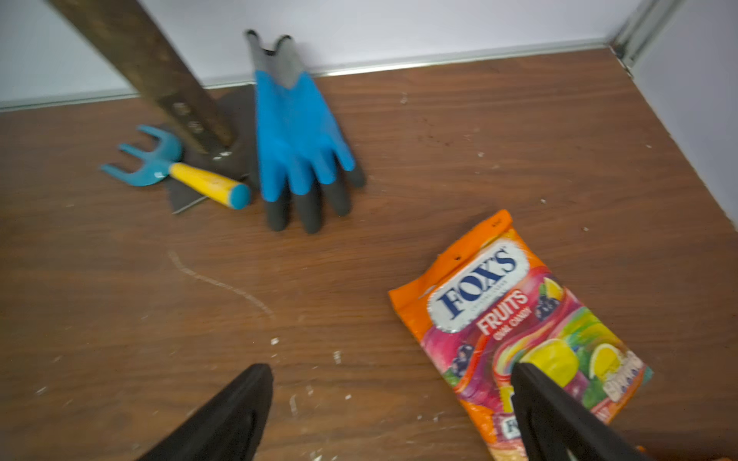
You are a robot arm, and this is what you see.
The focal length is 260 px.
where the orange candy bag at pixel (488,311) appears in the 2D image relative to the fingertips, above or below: Above.
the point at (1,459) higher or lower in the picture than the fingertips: Lower.
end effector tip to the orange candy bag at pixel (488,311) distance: 0.15 m.
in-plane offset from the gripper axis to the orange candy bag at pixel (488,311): 0.09 m right and 0.06 m down.
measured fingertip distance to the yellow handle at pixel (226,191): 0.25 m.
